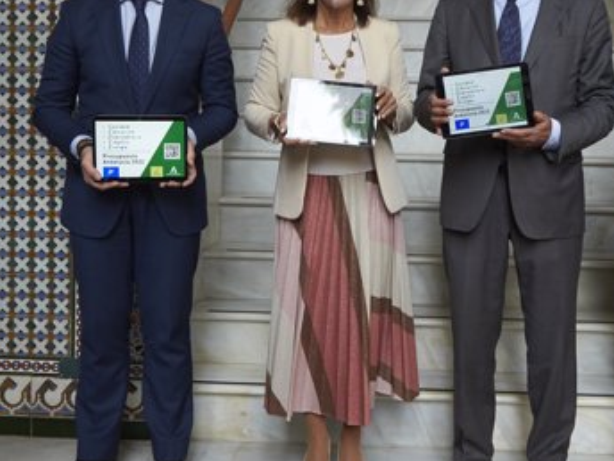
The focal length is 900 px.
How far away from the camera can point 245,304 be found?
3.73m

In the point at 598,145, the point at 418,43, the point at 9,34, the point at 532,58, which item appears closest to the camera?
the point at 532,58

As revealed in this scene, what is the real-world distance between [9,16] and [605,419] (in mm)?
2559

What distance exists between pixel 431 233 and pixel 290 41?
1406 millimetres

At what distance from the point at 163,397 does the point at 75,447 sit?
0.62 metres

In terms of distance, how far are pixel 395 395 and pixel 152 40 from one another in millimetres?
1322

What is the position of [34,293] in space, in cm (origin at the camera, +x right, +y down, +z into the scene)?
(-98, 22, 341)

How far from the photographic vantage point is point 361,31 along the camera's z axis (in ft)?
8.94

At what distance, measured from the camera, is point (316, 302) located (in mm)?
2773

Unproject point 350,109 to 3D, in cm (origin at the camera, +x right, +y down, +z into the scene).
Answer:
(12, -34, 252)

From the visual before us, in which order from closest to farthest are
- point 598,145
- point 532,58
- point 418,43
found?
point 532,58, point 598,145, point 418,43

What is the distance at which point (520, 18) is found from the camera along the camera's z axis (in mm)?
2644

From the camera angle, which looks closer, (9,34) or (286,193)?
(286,193)

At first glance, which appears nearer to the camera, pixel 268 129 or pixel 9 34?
pixel 268 129

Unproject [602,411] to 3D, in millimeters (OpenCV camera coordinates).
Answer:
(1042, 642, 3122)

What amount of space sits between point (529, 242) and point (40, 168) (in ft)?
5.84

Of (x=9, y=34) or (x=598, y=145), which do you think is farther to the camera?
(x=598, y=145)

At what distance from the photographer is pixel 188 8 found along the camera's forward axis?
279 cm

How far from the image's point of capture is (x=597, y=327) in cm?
331

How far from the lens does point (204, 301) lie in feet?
12.5

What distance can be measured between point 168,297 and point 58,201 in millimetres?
748

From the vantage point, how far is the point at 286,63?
2735mm

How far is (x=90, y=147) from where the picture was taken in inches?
105
